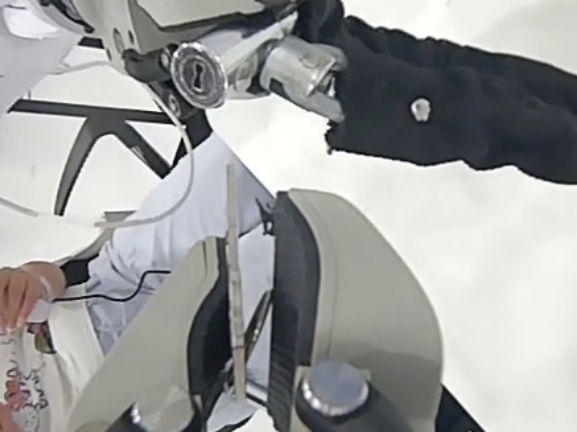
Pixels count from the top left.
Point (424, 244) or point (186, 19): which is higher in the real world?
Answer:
The one that's higher is point (186, 19).
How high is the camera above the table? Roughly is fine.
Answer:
The lens's height over the table is 393 millimeters.
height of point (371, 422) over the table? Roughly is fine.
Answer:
Measured up from the table, point (371, 422) is at 336 millimeters.
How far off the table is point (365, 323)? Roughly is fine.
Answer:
Relative to the table, the height of point (365, 323) is 324 millimeters.
